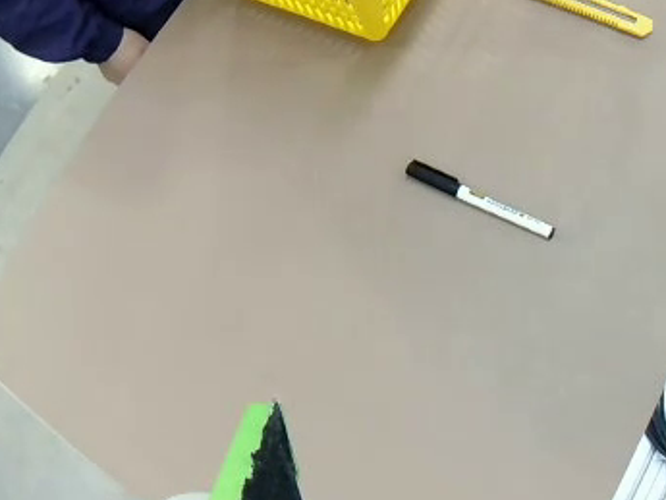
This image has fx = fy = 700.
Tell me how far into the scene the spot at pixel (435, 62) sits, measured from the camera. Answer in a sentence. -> The estimated depth of the spot at pixel (435, 62) from the camera is 632 mm.
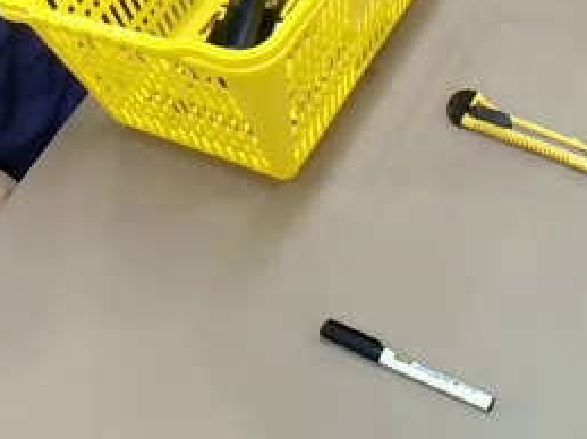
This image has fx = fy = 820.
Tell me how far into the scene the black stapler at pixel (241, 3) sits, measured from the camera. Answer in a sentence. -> The estimated depth of the black stapler at pixel (241, 3) from the camera is 734 mm.
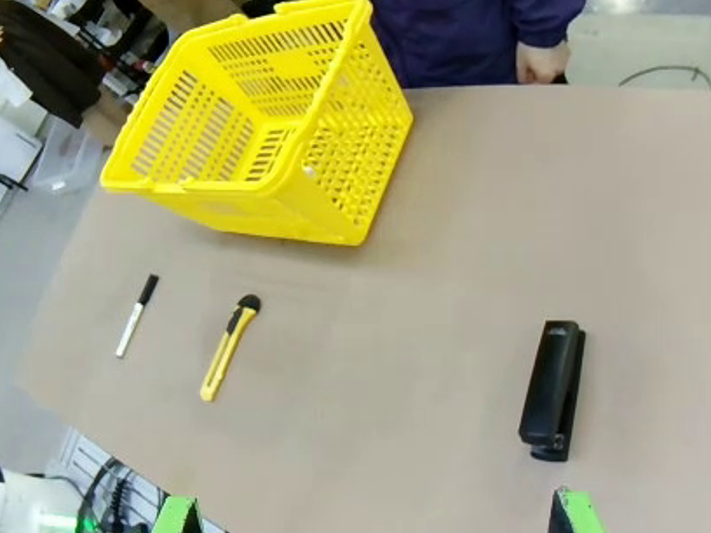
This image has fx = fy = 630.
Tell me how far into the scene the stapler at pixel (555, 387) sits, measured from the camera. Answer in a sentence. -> The estimated depth of the stapler at pixel (555, 387) from the camera is 490 mm.
